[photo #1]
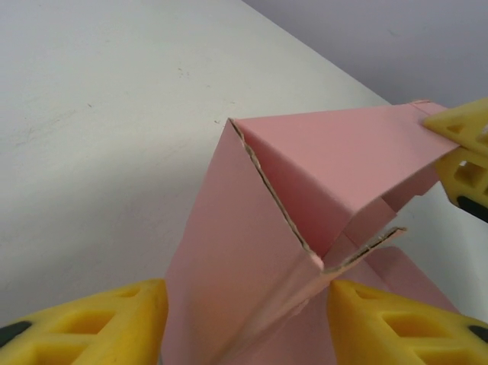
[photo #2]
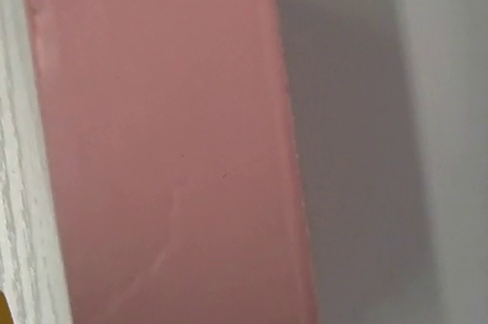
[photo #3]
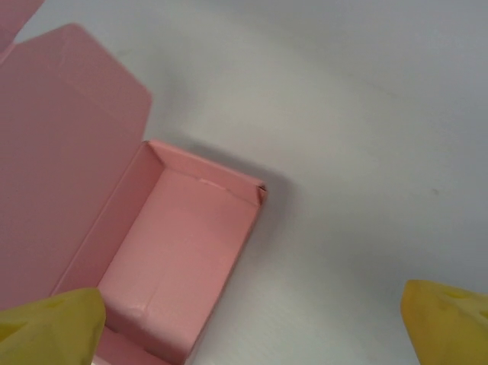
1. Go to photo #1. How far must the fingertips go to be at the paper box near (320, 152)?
About 4.9cm straight-line.
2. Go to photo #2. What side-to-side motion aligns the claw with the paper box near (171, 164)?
Looks like 1.3cm left.
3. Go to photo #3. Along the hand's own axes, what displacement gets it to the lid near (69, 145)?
11.4cm left, 1.1cm up and 11.1cm forward in the hand's frame.
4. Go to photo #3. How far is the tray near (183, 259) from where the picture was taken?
Around 24.2cm.
